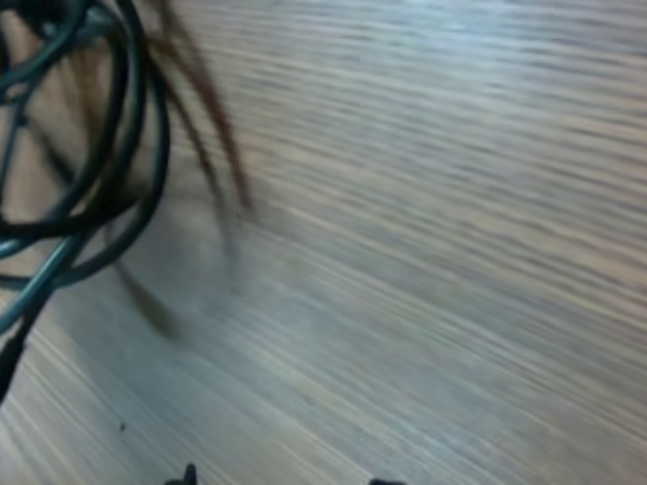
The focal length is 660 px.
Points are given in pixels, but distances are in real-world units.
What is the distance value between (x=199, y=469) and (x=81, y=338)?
0.327 feet

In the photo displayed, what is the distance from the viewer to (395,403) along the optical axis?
0.192m

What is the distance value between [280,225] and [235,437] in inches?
3.72

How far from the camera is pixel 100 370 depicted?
32.2 centimetres

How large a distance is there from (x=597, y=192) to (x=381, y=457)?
10.5 centimetres

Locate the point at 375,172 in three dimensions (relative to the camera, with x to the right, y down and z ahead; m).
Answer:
(0.014, -0.019, 0.180)

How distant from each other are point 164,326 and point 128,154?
0.239 ft

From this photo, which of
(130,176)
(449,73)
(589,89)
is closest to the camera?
(589,89)

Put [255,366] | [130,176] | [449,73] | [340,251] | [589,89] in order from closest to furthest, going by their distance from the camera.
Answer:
1. [589,89]
2. [449,73]
3. [340,251]
4. [255,366]
5. [130,176]

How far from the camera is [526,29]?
0.144m

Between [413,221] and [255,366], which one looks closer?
[413,221]

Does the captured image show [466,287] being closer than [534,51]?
No

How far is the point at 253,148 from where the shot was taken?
0.209 m

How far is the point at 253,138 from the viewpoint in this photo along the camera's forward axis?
0.684 ft

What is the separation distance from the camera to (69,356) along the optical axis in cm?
34.3

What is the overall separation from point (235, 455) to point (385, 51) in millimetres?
166

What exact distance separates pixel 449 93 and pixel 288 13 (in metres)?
0.058

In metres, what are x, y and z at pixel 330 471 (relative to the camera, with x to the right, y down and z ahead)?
(0.002, 0.077, 0.218)

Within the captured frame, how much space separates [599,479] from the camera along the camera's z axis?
154 millimetres

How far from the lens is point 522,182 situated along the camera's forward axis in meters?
0.152

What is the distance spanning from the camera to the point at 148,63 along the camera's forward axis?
0.236 m

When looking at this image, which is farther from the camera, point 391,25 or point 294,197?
point 294,197

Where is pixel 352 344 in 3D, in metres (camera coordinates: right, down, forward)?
(0.009, 0.031, 0.198)
